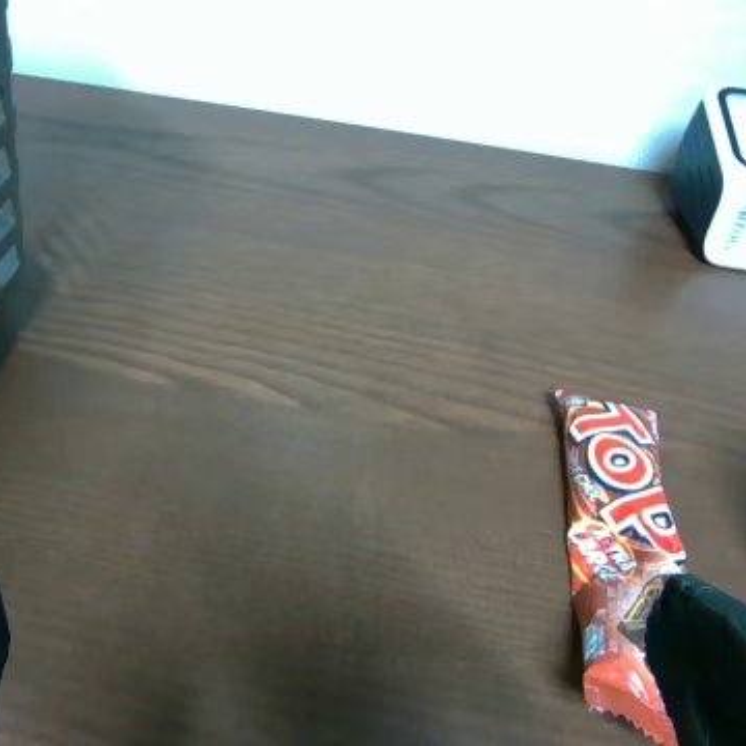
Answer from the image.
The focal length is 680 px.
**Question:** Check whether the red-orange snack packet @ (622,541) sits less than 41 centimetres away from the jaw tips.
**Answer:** Yes.

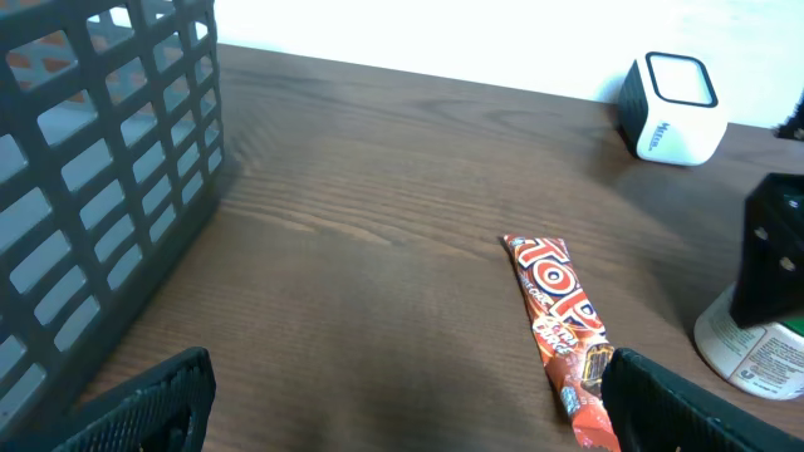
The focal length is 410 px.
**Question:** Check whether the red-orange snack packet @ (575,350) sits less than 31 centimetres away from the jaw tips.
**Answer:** Yes.

